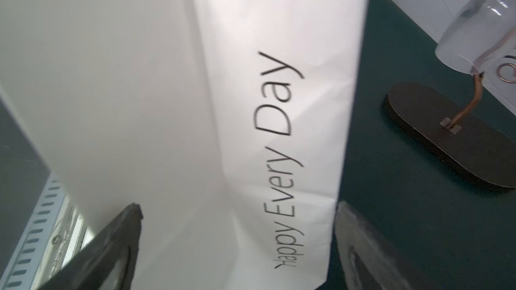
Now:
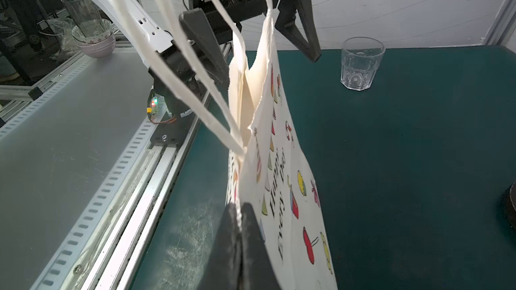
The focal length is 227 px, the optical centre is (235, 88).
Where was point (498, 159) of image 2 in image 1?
[381, 76]
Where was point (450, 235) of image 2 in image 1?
[355, 131]
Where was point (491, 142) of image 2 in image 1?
[377, 65]
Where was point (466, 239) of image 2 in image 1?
[364, 131]
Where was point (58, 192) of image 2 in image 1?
[2, 182]
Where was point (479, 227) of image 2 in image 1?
[371, 122]
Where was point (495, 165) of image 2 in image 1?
[380, 80]
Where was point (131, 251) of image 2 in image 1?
hidden
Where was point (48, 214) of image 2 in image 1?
out of view
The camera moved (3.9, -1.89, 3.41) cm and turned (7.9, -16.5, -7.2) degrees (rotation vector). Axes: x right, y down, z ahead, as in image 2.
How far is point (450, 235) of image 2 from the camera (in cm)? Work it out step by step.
In image 1: (355, 131)
Lens distortion: small, but non-square pixels can throw off triangulation
Depth by eye ≈ 30.0 cm
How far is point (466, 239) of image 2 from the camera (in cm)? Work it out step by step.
In image 1: (364, 131)
Lens distortion: small, but non-square pixels can throw off triangulation
Depth by eye ≈ 29.4 cm
